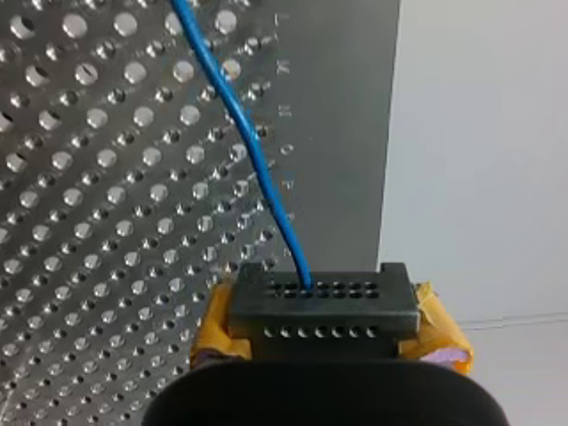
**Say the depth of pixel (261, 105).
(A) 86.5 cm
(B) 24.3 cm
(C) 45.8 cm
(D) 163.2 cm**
(B) 24.3 cm

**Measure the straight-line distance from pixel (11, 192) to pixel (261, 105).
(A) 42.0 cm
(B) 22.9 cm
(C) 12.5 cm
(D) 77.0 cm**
(C) 12.5 cm

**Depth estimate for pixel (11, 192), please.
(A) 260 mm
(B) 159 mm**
(A) 260 mm

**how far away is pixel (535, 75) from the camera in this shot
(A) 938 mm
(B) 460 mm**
(A) 938 mm

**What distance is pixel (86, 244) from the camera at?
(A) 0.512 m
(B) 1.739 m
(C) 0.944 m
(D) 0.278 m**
(D) 0.278 m

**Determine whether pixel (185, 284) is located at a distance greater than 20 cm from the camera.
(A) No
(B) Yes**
(B) Yes

